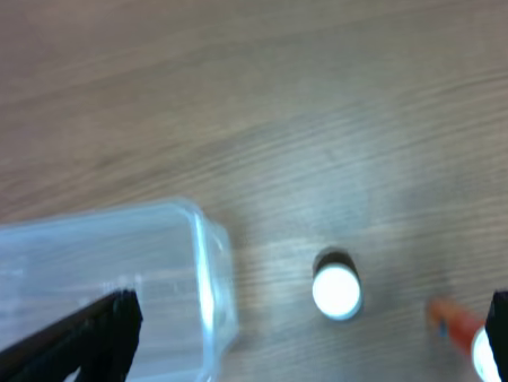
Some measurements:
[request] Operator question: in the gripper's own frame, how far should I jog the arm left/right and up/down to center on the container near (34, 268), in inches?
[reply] 10.8 in to the left; 6.4 in down
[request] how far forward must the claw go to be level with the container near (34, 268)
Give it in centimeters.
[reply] 21.8 cm
